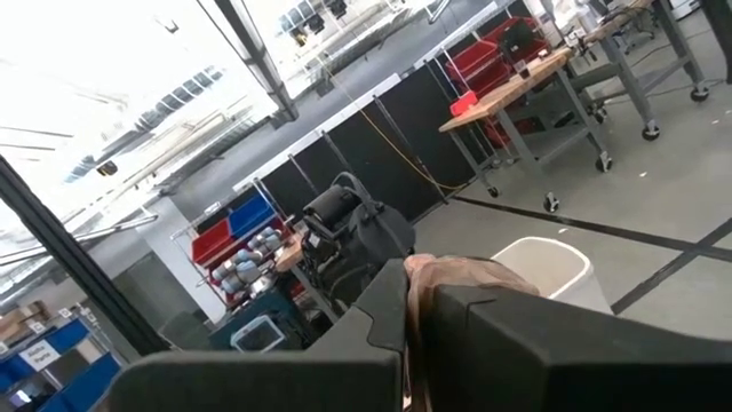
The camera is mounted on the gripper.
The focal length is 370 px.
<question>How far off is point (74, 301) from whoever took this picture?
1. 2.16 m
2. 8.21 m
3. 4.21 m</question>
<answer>3. 4.21 m</answer>
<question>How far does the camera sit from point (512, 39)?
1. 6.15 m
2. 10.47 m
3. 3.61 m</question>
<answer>3. 3.61 m</answer>
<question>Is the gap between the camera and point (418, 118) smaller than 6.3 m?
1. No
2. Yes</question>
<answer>2. Yes</answer>
